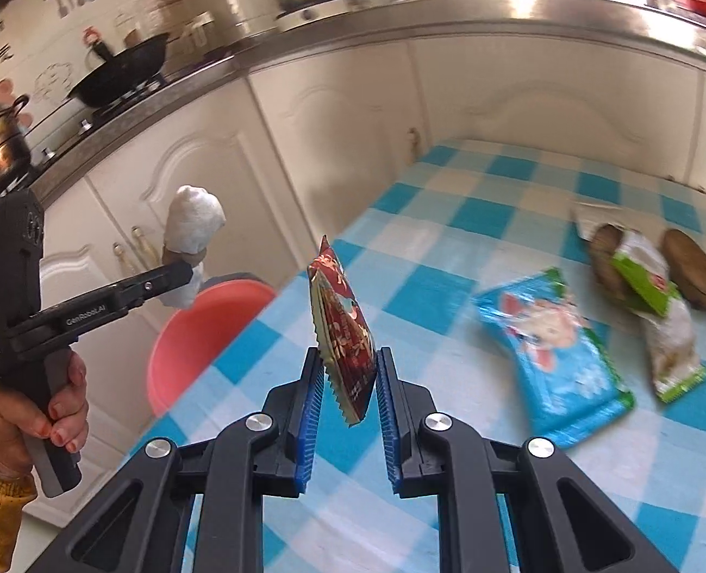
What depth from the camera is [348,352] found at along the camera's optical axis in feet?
0.350

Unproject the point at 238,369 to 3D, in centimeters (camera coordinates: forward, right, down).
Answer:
(24.8, -9.0, 6.5)

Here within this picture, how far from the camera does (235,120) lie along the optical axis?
652 millimetres

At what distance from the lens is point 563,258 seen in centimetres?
24.1

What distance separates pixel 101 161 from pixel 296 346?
549 mm

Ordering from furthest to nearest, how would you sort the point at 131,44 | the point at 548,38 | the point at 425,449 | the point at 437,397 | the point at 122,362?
1. the point at 131,44
2. the point at 122,362
3. the point at 548,38
4. the point at 437,397
5. the point at 425,449

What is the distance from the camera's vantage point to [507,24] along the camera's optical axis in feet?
0.910

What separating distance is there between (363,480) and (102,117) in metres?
0.929

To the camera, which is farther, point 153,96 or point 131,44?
point 131,44

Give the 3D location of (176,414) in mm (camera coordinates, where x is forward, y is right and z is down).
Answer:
(228, -141, 104)

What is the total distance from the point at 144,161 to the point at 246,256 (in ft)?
1.153

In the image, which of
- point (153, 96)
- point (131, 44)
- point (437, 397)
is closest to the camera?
point (437, 397)

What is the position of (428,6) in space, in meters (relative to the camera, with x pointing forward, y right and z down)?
(0.302, 0.094, -0.349)

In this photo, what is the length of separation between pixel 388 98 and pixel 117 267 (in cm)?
60.3

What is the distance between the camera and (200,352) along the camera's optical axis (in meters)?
0.477

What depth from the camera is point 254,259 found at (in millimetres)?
831

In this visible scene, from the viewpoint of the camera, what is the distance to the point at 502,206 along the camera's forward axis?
30.8 centimetres

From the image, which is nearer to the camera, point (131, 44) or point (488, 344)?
point (488, 344)

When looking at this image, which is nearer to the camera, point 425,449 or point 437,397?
point 425,449

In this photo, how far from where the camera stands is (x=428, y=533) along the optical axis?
138 millimetres

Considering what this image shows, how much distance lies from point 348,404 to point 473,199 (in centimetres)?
28.7

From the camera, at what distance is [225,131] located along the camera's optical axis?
25.44 inches

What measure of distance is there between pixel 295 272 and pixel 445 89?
0.670m
